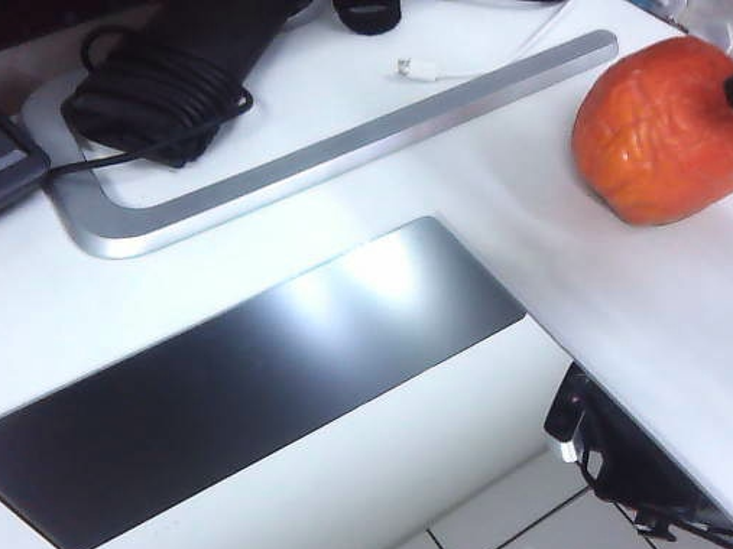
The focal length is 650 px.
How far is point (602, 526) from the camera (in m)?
0.229
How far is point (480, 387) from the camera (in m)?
0.259
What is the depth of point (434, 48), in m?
0.391
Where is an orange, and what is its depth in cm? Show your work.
Pixel: (664, 148)
Edges: (624, 58), (707, 204)
Span in pixels = sqrt((707 - 624)^2 + (204 - 58)^2) = 168 px
Actual span: about 7.0 cm
Distance = focal length * actual span / span in pixels = 650 * 7.0 / 168 = 27.1 cm
